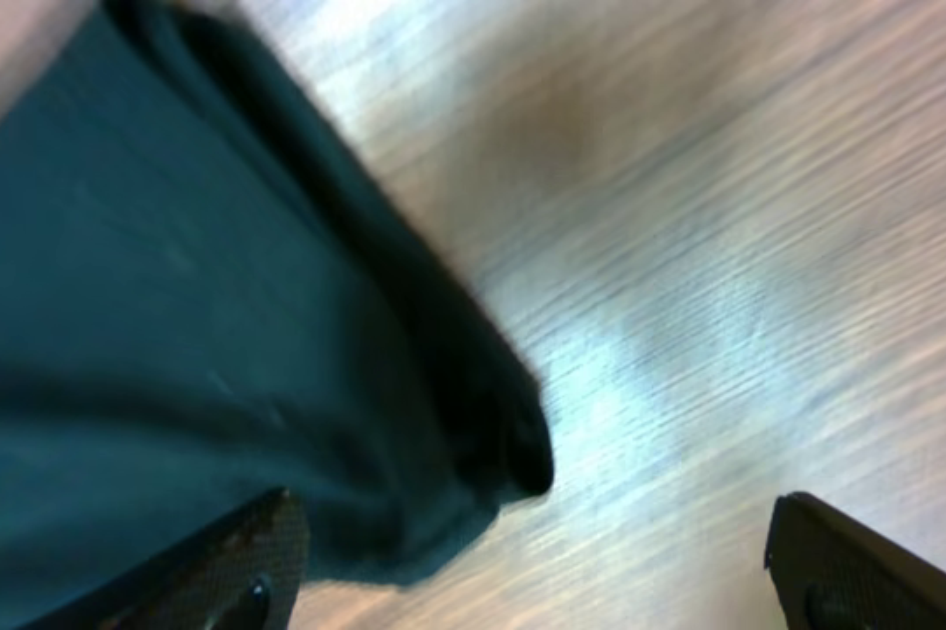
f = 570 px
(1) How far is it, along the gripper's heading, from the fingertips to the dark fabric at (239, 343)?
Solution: Around 76mm.
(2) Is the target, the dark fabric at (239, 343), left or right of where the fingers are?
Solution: Left.
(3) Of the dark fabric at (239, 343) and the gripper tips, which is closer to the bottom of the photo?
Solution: The gripper tips.
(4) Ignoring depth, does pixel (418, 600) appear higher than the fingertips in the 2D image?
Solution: No.
